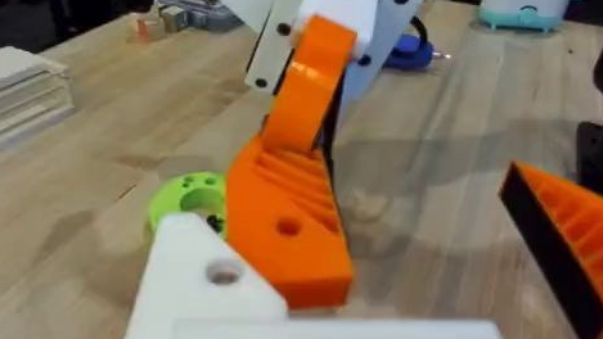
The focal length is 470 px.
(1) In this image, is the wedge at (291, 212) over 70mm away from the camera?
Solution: Yes
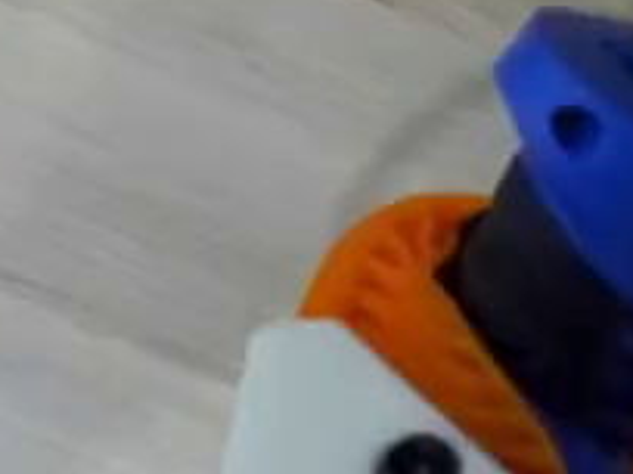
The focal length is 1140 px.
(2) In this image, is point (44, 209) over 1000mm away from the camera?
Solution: No
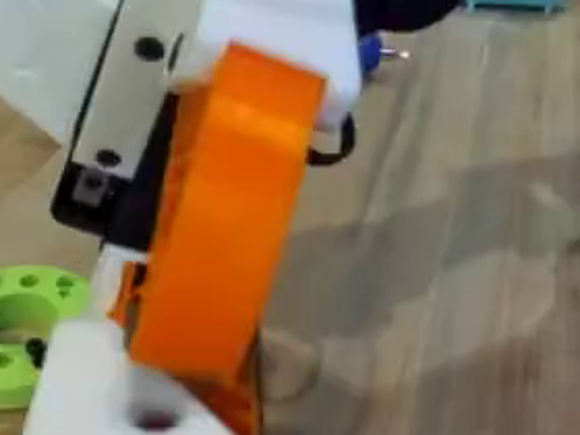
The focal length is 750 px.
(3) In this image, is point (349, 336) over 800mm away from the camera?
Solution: No
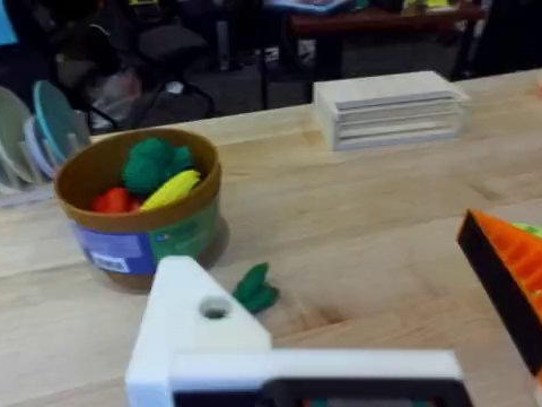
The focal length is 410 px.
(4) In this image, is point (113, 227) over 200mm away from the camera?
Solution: Yes
